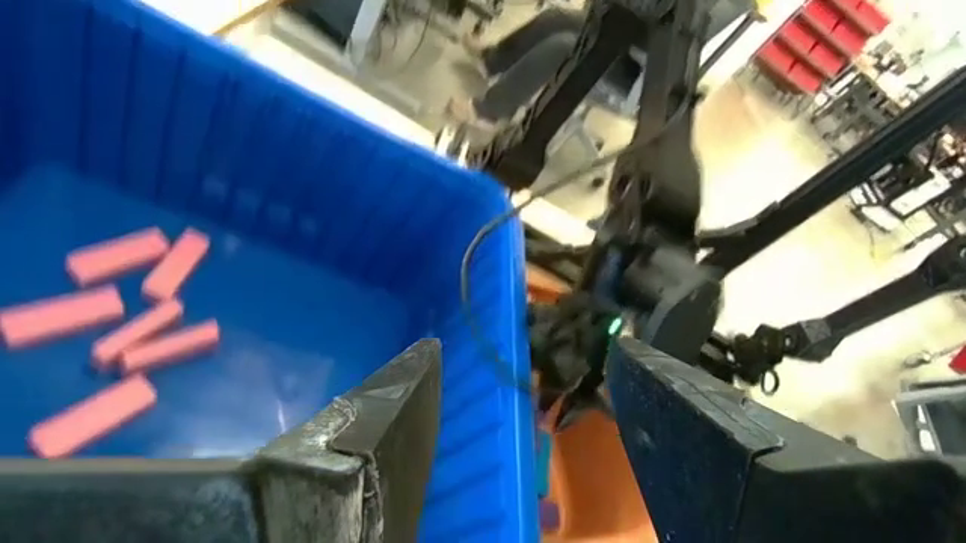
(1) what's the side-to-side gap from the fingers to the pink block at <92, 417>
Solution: left: 304 millimeters
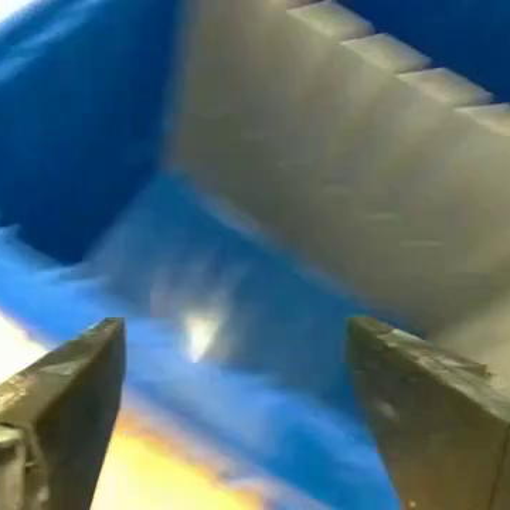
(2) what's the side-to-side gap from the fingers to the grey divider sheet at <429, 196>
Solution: right: 130 millimeters
